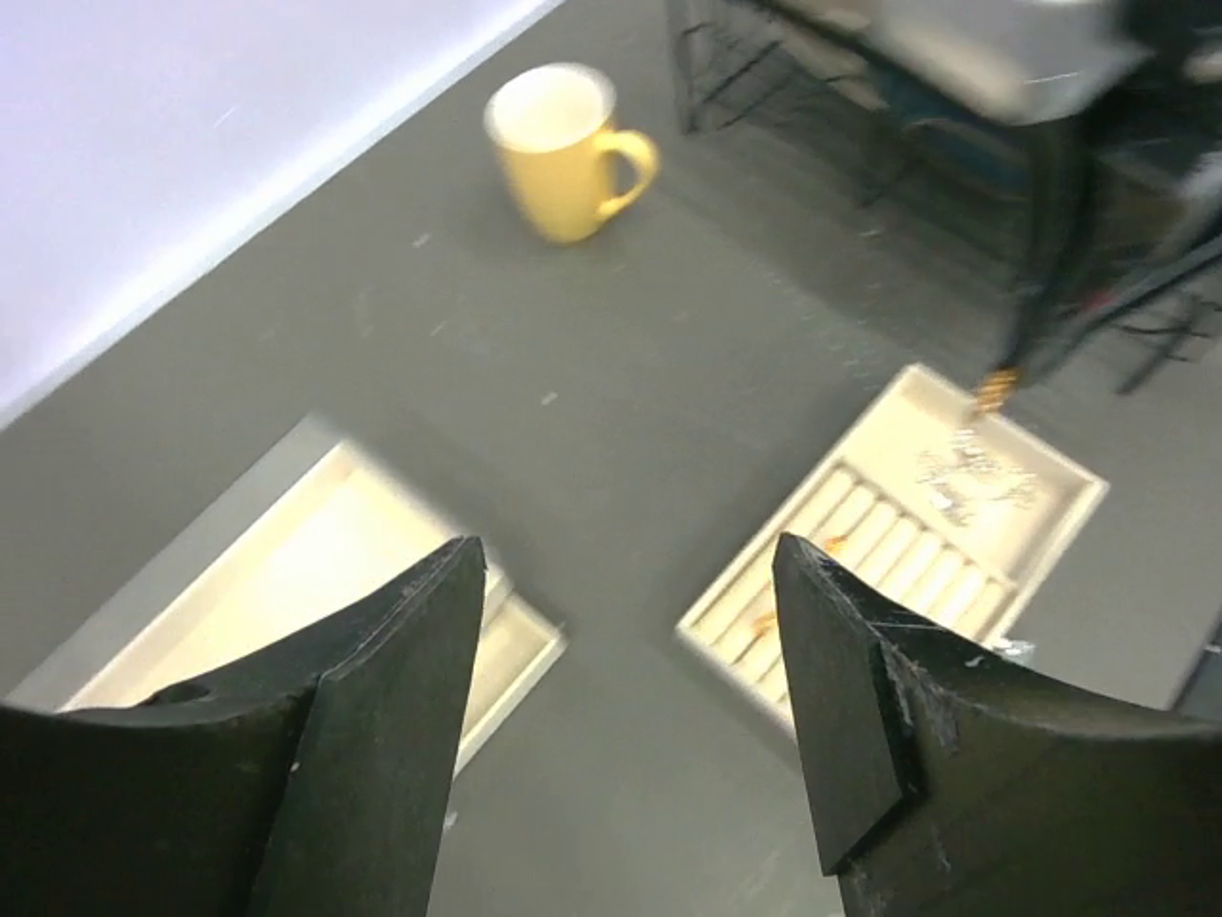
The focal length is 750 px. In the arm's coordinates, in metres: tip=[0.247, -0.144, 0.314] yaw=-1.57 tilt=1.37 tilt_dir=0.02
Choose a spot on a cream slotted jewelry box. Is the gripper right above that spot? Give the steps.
Cream slotted jewelry box: pixel (969, 574)
Going straight down, the gripper lands at: (682, 750)
Error right in the picture ≈ 0.168 m
Error up in the picture ≈ 0.093 m
Picture right, in the arm's axes = (cos(yaw), sin(yaw)) = (cos(-1.57), sin(-1.57)) = (0.001, -1.000)
Picture up, in the arm's axes = (-sin(yaw), cos(yaw)) = (1.000, 0.001)
Move = error right * picture right + error up * picture up = 0.168 * (0.001, -1.000) + 0.093 * (1.000, 0.001) = (0.093, -0.168) m
New position = tip + move = (0.247, -0.144) + (0.093, -0.168) = (0.340, -0.312) m
Length of the move = sqrt(0.093^2 + (-0.168)^2) = 0.192 m
Lined up (within 0.02 m)? 0.192 >= 0.02, so no
